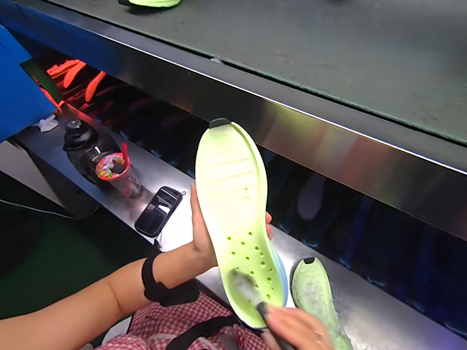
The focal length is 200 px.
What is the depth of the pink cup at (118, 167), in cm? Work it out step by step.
Edges: (121, 143), (140, 195)
Physical size across the line of sight ≈ 16.5 cm
Apparent size = sqrt((140 - 121)^2 + (195 - 143)^2) = 55 px
Distance from the camera = focal length * physical size / apparent size = 200 * 16.5 / 55 = 60.0 cm
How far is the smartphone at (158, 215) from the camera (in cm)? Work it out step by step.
Edges: (173, 188), (143, 234)
Physical size across the line of sight ≈ 17.2 cm
Apparent size = sqrt((173 - 143)^2 + (234 - 188)^2) = 55 px
Distance from the camera = focal length * physical size / apparent size = 200 * 17.2 / 55 = 62.5 cm
